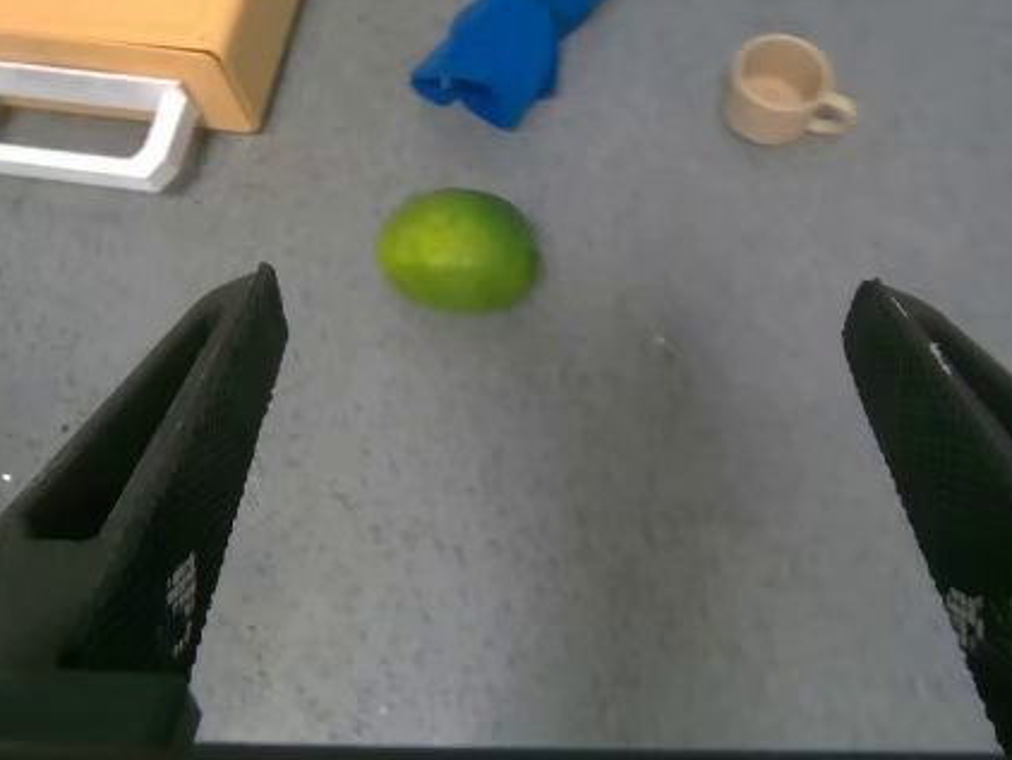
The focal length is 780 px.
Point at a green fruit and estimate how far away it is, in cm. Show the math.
Pixel: (454, 243)
Opposite edges: (377, 250), (535, 250)
Size in the image = 535 - 377 = 158 px
Actual size ≈ 8.2 cm
Depth = focal length * actual size / size in the image = 780 * 8.2 / 158 = 40.5 cm
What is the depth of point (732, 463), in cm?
40.1
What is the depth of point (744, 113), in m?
0.451
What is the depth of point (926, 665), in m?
0.365
